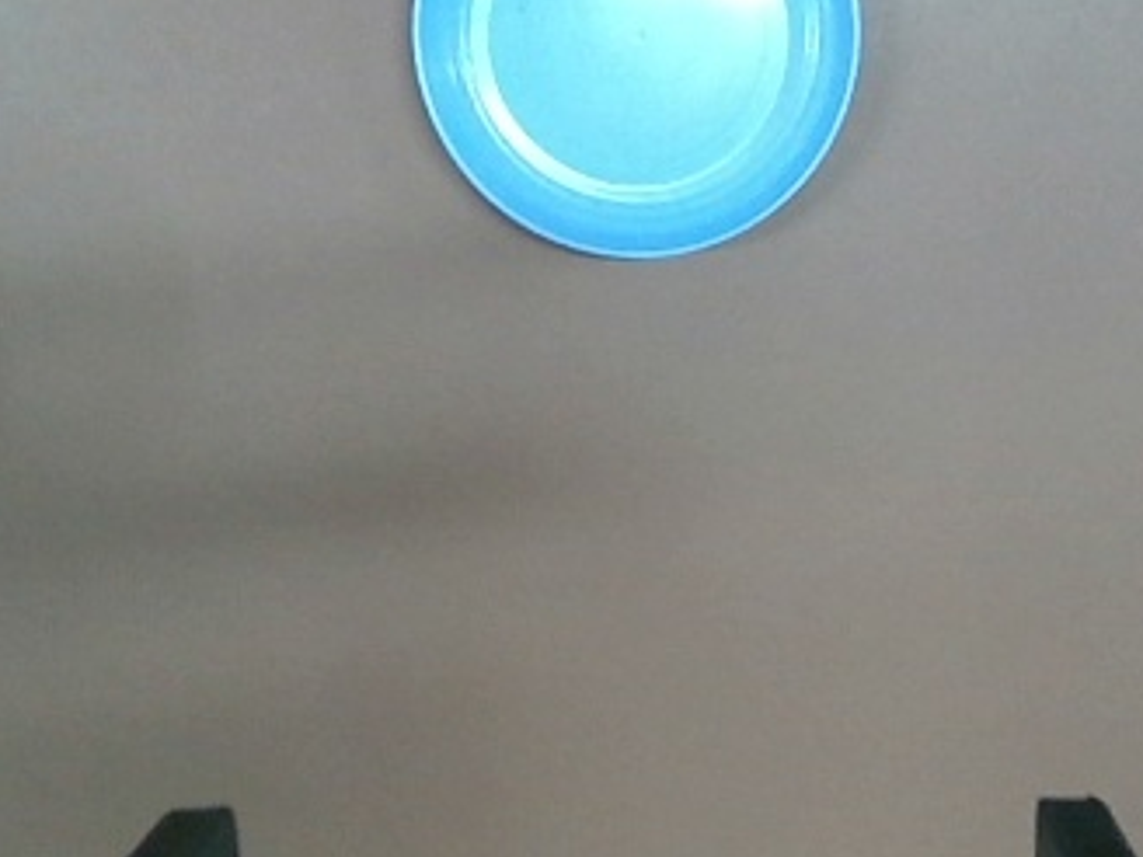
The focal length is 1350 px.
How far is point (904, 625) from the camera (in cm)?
68.2
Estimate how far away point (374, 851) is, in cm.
70.0
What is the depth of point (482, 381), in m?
0.650
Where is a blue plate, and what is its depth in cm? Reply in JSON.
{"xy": [632, 12], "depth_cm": 60.9}
